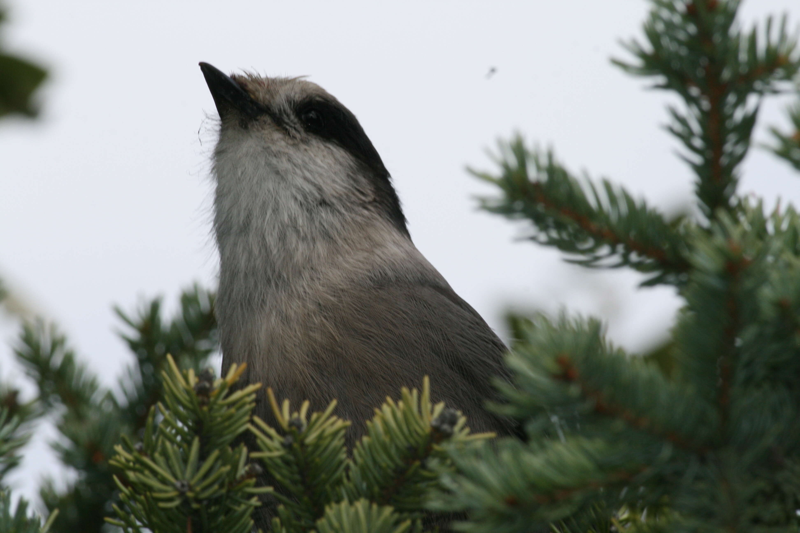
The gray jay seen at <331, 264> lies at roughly 28.8cm from the camera.
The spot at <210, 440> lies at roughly 18.9cm from the camera.
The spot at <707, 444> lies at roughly 16.5cm from the camera.
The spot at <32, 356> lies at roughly 26.0cm from the camera.
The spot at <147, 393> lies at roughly 27.1cm from the camera.
